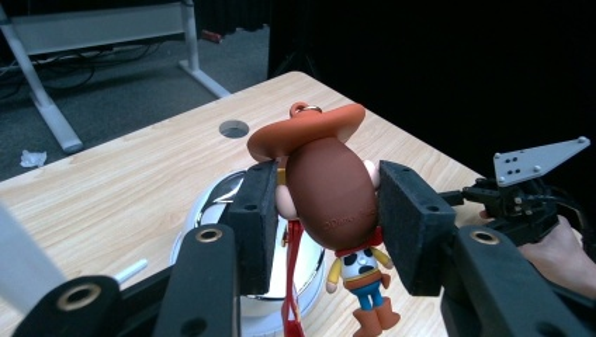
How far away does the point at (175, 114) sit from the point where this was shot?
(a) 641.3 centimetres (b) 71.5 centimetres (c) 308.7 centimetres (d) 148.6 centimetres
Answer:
d
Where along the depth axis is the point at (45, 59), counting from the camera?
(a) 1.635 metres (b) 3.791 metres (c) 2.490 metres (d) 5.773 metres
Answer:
a
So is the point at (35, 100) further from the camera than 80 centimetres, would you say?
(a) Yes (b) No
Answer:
a
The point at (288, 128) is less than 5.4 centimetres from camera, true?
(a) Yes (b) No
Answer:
b
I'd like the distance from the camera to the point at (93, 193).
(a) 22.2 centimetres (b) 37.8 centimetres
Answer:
b
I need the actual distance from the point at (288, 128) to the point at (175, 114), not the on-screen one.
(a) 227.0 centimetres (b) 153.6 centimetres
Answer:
b
